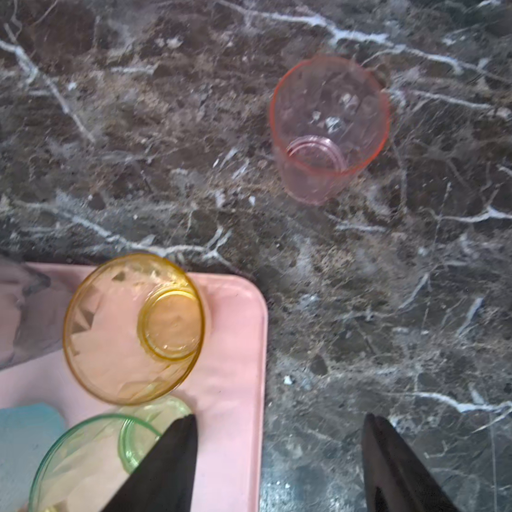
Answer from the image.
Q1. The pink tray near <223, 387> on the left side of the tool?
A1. Yes.

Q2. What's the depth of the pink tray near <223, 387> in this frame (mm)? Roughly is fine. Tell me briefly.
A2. Estimated at 270 mm.

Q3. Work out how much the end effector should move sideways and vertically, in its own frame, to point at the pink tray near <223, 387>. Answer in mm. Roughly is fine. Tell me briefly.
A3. You'd move 44 mm to the left and 128 mm down.

